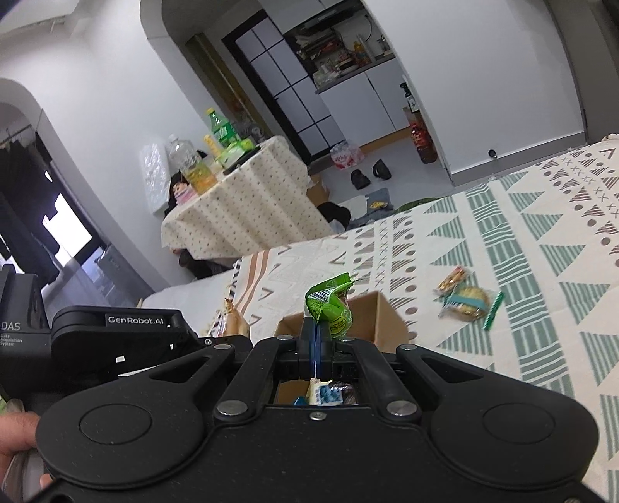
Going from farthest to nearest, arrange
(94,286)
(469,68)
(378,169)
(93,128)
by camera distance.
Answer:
1. (94,286)
2. (378,169)
3. (93,128)
4. (469,68)

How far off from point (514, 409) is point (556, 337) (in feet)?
0.985

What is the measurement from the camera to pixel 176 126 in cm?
158.1

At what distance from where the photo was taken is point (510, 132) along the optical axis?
3.856 feet

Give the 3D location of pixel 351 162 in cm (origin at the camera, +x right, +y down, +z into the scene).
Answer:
(30.8, -83.8, 252.9)

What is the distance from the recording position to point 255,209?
92.7 centimetres

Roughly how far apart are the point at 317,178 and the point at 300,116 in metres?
1.296

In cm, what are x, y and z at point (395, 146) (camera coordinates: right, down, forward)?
(69.8, -96.2, 238.7)

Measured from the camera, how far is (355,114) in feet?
8.109

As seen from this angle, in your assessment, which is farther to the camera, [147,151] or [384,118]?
[384,118]

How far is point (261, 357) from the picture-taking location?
0.083 meters

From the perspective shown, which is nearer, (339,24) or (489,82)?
(489,82)

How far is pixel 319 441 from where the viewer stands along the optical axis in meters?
0.047

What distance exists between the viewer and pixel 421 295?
416mm

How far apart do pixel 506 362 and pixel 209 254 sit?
2.979 feet

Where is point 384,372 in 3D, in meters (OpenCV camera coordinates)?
(0.019, 0.032, 0.073)

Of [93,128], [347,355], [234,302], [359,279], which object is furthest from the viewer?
[93,128]

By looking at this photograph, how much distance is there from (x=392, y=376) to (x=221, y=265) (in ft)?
4.945

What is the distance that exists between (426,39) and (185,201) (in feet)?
4.302

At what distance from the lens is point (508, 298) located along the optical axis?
0.320 meters

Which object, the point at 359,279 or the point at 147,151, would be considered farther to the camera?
the point at 147,151

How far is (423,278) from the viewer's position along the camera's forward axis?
17.49 inches

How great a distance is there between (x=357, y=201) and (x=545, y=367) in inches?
69.34
